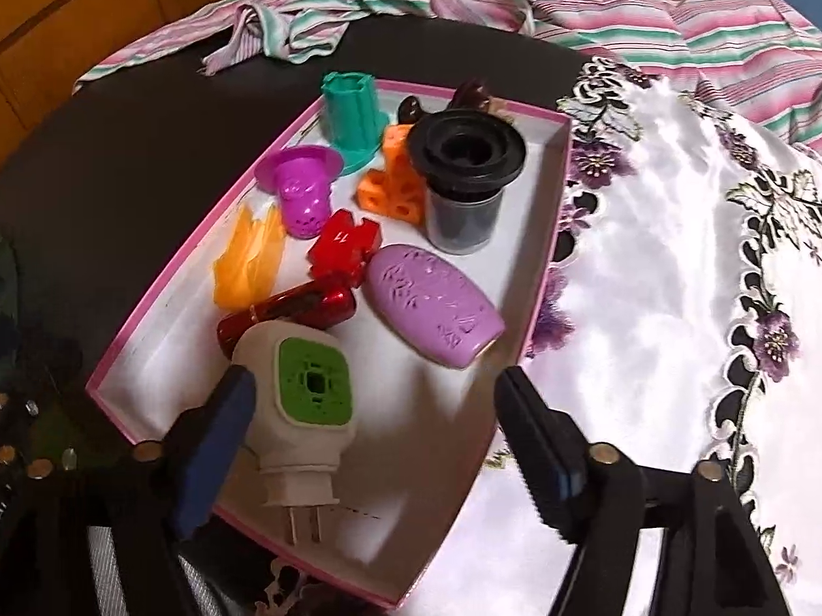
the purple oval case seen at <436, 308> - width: 4 cm
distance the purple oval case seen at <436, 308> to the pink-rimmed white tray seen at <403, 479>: 8 cm
